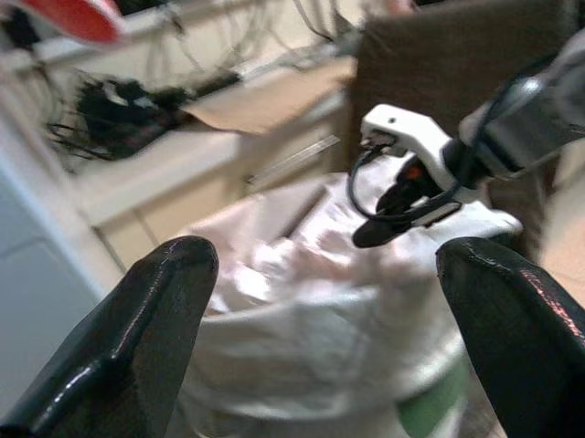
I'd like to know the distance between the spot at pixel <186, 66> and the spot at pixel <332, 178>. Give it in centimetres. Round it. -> approx. 58 cm
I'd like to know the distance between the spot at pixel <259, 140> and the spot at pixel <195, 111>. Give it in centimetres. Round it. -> approx. 18 cm
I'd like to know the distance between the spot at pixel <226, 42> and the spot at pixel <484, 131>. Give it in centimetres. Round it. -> approx. 88 cm
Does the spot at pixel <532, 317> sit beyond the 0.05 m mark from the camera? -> yes
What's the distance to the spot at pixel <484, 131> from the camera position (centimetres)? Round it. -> approx. 26 cm
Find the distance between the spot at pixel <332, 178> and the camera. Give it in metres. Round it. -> approx. 0.60 m
